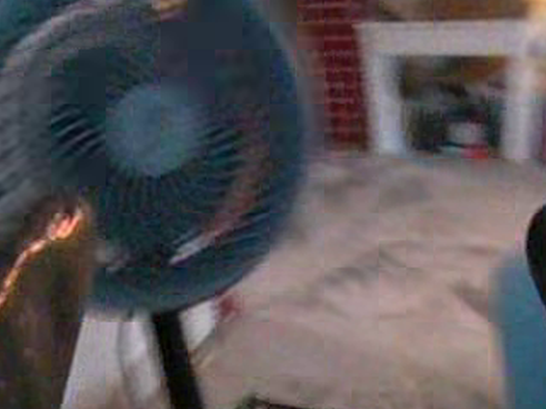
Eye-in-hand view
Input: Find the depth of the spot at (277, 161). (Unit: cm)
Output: Close to 52.8 centimetres.
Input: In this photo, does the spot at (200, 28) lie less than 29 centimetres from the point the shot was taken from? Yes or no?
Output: no
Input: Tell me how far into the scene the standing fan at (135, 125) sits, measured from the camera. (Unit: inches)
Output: Estimated at 18.8 inches.
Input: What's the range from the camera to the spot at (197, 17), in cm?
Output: Looks like 50.7 centimetres.
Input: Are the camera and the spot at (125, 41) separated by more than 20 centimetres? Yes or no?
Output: yes
